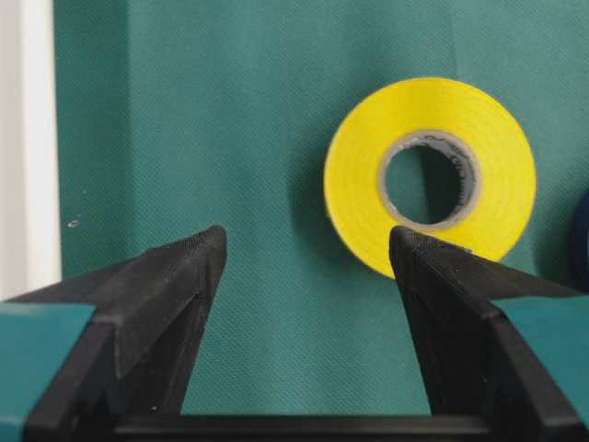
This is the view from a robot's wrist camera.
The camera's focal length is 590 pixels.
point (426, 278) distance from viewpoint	127 millimetres
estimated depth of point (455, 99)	209 millimetres
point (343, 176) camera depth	208 millimetres
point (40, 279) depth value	184 millimetres
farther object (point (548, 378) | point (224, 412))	point (224, 412)
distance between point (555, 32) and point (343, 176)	105 millimetres
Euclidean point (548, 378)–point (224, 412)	156 millimetres
